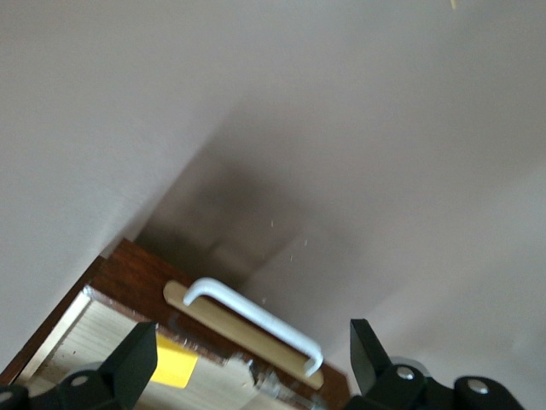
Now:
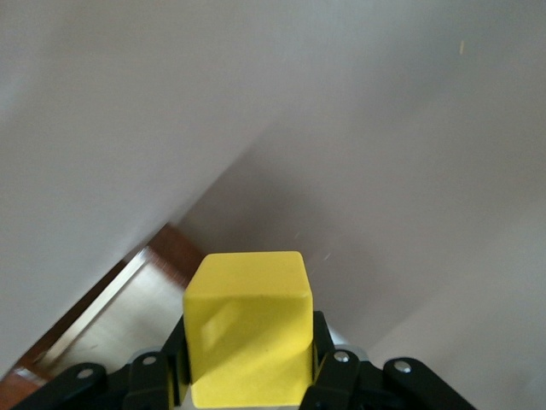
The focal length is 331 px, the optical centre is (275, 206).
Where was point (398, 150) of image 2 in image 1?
[377, 128]
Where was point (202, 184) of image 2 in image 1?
[166, 178]
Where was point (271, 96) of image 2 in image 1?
[227, 78]
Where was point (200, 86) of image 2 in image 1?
[145, 73]
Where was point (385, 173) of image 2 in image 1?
[363, 154]
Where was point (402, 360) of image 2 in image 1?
on the gripper
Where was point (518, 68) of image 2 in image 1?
[522, 19]
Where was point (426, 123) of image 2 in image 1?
[408, 95]
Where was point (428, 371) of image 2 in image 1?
on the gripper
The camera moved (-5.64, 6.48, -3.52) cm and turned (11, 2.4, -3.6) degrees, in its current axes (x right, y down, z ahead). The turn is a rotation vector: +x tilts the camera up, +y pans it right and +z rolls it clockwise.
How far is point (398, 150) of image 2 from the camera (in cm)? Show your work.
Match in image 1: (377, 128)
Lens distortion: small
With the camera's turn undone = (377, 128) rotated by (-11, -2.4, 3.6) degrees = (362, 199)
Disparity in y = 199 - 150 = 49 px
Pixels from centre = 199 - 206 = -7 px
Depth = (focal length * move down - pixels from centre * move ahead) / disparity = (331 * 6.48 - (-7) * (-3.52)) / 49 = (2144.88 - 24.64) / 49 = 2120.24 / 49 = 43.3 cm
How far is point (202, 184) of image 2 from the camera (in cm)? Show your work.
Match in image 1: (166, 178)
Lens distortion: small
With the camera's turn undone = (166, 178) rotated by (-11, -2.4, 3.6) degrees = (150, 234)
Disparity in x = 150 - 202 = -52 px
Pixels from centre = 150 - 275 = -125 px
Depth = (focal length * move right - pixels from centre * move ahead) / disparity = (331 * (-5.64) - (-125) * (-3.52)) / (-52) = (-1866.84 - 440) / (-52) = -2306.84 / (-52) = 44.4 cm
